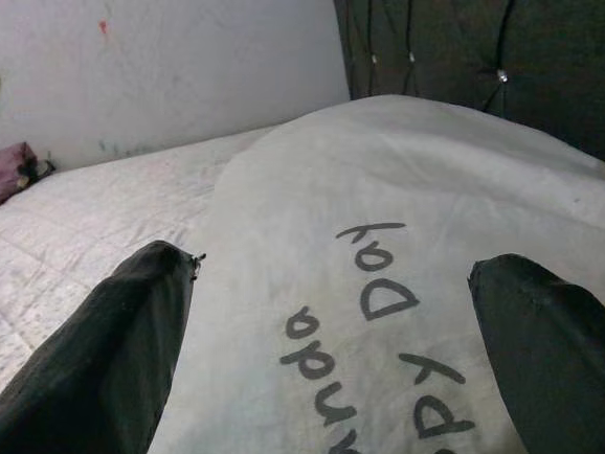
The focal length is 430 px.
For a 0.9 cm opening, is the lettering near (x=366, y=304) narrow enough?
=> no
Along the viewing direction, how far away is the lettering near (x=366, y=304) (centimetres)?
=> The z-distance from the camera to the lettering near (x=366, y=304) is 18.2 cm.
